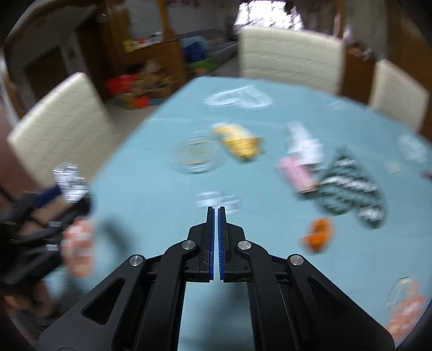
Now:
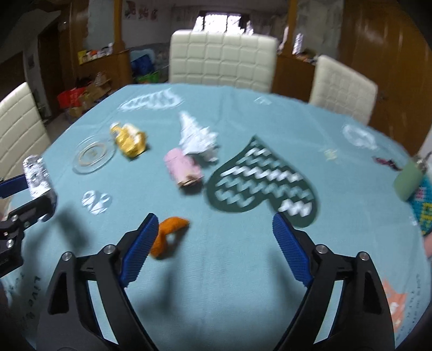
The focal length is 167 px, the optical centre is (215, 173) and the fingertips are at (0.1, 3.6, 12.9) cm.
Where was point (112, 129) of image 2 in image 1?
[217, 128]
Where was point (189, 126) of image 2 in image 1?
[302, 137]
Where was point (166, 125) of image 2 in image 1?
[265, 127]
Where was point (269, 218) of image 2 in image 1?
[358, 221]
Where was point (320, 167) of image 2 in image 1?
[388, 178]
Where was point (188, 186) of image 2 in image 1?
[309, 192]
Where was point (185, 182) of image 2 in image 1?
[310, 189]
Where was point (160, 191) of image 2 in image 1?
[282, 195]
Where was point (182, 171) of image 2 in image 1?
[305, 180]
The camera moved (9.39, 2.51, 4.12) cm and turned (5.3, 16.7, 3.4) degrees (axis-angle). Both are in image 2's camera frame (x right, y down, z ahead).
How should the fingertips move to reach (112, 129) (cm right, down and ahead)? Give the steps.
Match in image 1: (217, 128)
Lens distortion: too large to triangulate
Depth ~ 23.2 cm
Right of the camera ~ -17.1 cm
Down from the camera ~ -7.2 cm
Offset = (right, down, depth) - fingertips = (-17.1, -7.2, 23.2) - (0.1, 3.6, 12.9) = (-17.2, -10.8, 10.3) cm
Would the fingertips close on that exact spot? no
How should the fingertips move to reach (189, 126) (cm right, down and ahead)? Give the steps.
Match in image 1: (302, 137)
Lens distortion: too large to triangulate
Depth ~ 21.1 cm
Right of the camera ~ -3.4 cm
Down from the camera ~ -6.1 cm
Offset = (right, down, depth) - fingertips = (-3.4, -6.1, 21.1) - (0.1, 3.6, 12.9) = (-3.5, -9.7, 8.2) cm
Would the fingertips close on that exact spot? no
